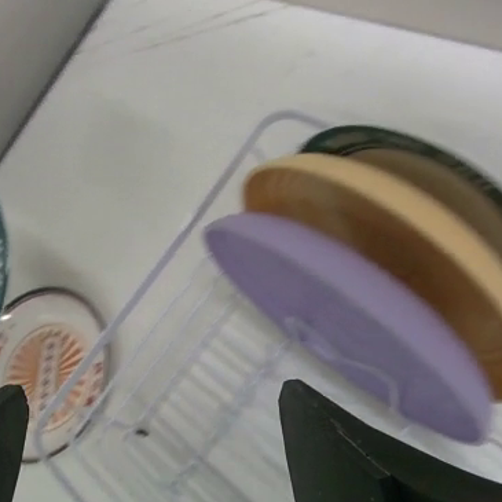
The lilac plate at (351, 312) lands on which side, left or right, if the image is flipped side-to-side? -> left
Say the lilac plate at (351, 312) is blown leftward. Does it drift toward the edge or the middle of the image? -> the middle
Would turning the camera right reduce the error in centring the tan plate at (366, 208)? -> yes
